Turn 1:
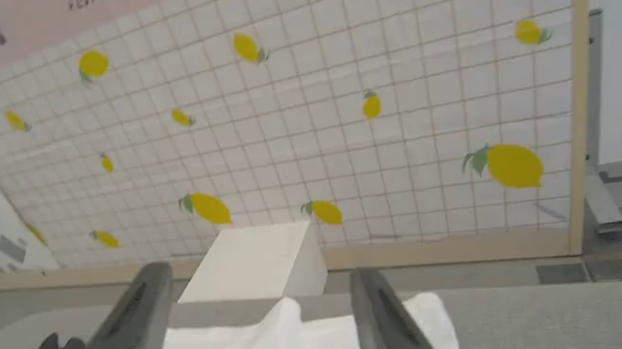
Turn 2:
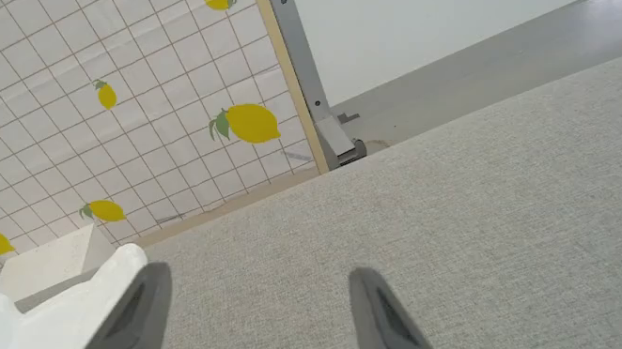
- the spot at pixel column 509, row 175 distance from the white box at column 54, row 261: 80.9 centimeters
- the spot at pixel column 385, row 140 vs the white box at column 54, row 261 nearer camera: the white box at column 54, row 261
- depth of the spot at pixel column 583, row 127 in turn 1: 76.8 centimeters
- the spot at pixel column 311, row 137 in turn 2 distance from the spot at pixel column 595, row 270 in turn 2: 67.0 centimeters
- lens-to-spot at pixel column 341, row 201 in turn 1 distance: 93.3 centimeters
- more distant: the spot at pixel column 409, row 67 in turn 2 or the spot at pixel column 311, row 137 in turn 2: the spot at pixel column 409, row 67 in turn 2
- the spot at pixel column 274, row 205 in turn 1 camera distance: 97.4 centimeters
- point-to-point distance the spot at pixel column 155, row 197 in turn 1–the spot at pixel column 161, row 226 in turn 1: 8.6 centimeters
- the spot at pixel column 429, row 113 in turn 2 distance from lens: 103.7 centimeters
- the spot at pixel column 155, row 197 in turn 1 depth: 103.6 centimeters
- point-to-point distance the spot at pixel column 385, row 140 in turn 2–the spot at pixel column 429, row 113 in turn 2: 11.5 centimeters
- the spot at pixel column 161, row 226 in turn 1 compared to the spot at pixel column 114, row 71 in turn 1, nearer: the spot at pixel column 114, row 71 in turn 1
